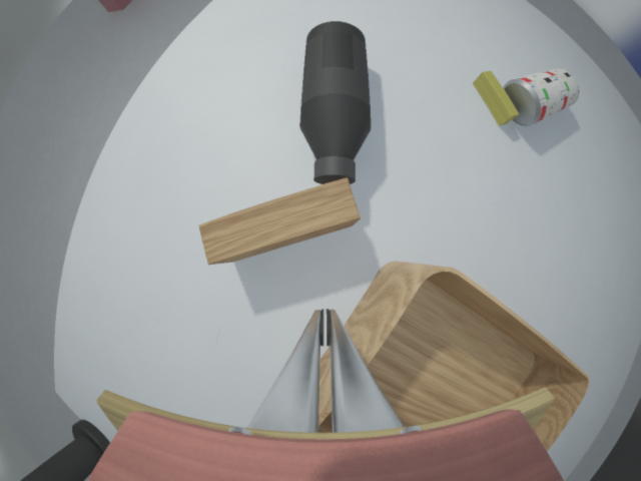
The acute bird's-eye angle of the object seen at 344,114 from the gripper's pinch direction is 88°.
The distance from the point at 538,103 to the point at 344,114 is 204 millimeters.
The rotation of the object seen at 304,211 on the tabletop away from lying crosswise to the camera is 17°.
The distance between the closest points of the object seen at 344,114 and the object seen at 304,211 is 4 millimeters.
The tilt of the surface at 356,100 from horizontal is 30°.
